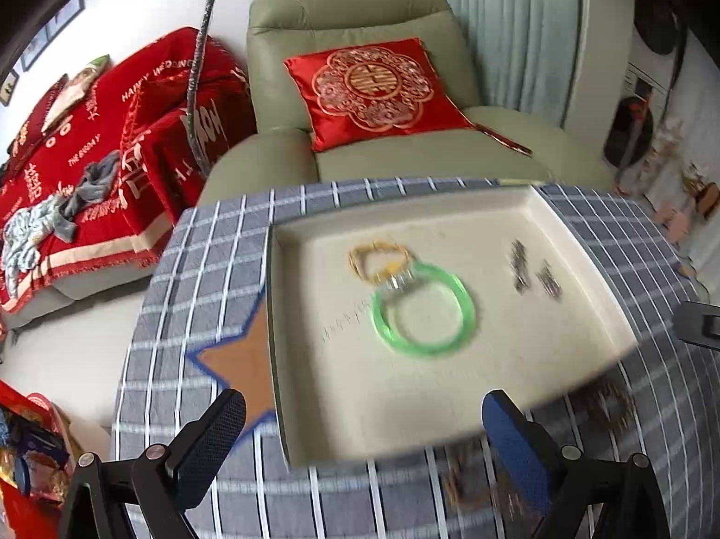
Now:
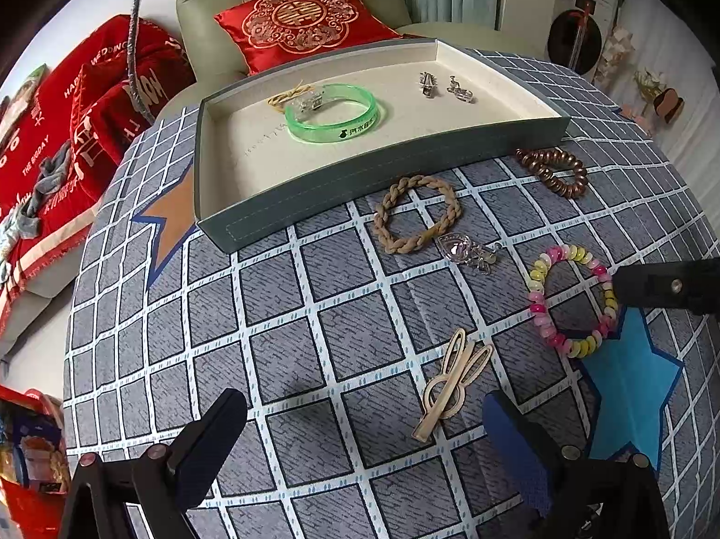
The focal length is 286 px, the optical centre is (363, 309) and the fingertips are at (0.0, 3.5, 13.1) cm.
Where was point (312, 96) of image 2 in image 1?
[402, 278]
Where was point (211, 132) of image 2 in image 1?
[280, 276]
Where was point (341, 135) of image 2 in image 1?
[431, 353]
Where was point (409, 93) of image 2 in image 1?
[498, 277]
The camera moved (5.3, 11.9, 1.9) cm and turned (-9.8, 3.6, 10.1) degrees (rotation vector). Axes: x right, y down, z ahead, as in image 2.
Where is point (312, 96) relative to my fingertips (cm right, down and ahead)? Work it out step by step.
Match in image 1: (402, 278)
Lens distortion: too large to triangulate
Depth by eye ~ 20.1 cm
Right of the camera ~ -4.6 cm
Down from the camera ~ -19.2 cm
From the fingertips = (right, down, depth) - fingertips = (-4.6, -19.2, 20.1) - (0.0, 3.5, 13.1) = (-4.6, -22.7, 7.0) cm
Between the fingers? no
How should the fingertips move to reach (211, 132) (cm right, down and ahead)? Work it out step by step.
Match in image 1: (280, 276)
Lens distortion: too large to triangulate
Depth by eye ~ 20.9 cm
Right of the camera ~ -14.8 cm
Down from the camera ~ -17.2 cm
From the fingertips = (right, down, depth) - fingertips = (-14.8, -17.2, 20.9) - (0.0, 3.5, 13.1) = (-14.8, -20.7, 7.8) cm
Between the fingers? no
